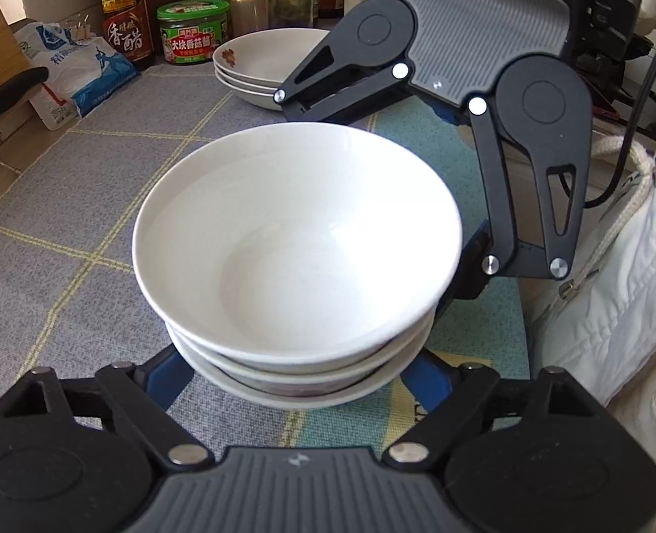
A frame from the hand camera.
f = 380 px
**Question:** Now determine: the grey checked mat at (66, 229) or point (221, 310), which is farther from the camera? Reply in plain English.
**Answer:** The grey checked mat at (66, 229), by depth.

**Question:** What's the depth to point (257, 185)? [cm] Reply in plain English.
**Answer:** The depth is 15.4 centimeters.

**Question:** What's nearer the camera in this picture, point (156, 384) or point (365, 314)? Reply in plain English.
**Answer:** Point (156, 384) is closest.

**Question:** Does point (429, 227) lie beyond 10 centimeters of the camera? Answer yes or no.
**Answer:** yes

